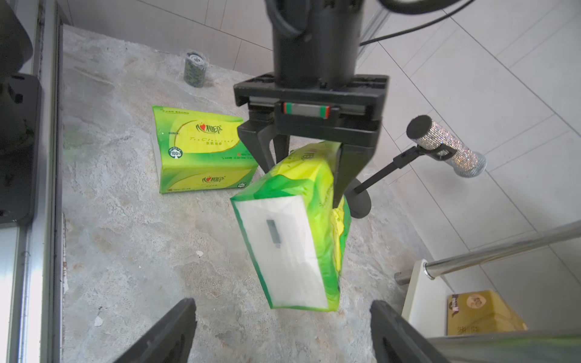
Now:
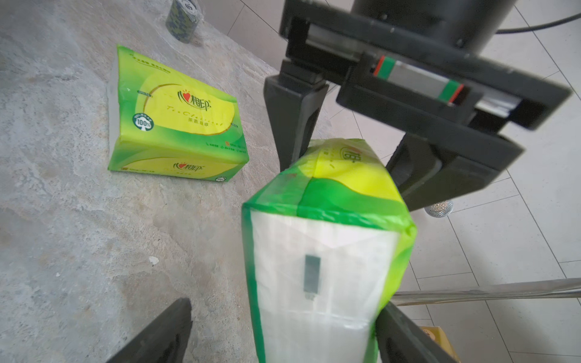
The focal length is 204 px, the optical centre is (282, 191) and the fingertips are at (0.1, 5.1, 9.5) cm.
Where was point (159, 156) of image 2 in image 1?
[190, 174]
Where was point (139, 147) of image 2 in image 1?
[175, 171]
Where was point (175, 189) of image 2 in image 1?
[208, 199]
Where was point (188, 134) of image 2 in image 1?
[207, 154]
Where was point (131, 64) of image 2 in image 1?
[162, 115]
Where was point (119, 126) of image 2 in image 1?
[160, 159]
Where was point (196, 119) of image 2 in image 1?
[212, 141]
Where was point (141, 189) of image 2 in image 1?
[183, 203]
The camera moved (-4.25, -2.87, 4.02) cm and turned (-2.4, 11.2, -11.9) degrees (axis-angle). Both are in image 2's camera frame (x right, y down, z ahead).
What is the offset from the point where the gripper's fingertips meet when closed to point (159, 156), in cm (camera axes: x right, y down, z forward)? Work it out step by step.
Same point in image 1: (190, 174)
Lens distortion: small, but non-square pixels can throw off triangulation
Estimated depth ≈ 20.3 cm
Right of the camera ≈ -12.2 cm
Down from the camera ≈ -3.3 cm
From the fingertips = (right, down, depth) - fingertips = (-12.2, -3.3, 20.3) - (0.1, 5.1, 9.5) = (-12.3, -8.4, 10.8) cm
Between the fingers? no
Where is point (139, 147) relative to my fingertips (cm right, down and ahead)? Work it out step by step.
Same point in image 1: (175, 171)
Lens distortion: small, but non-square pixels can throw off triangulation
Estimated depth ≈ 18.4 cm
Right of the camera ≈ -12.9 cm
Down from the camera ≈ -3.8 cm
From the fingertips = (right, down, depth) - fingertips = (-12.9, -3.8, 18.4) - (0.1, 5.1, 9.5) = (-13.0, -8.9, 8.9) cm
Between the fingers? no
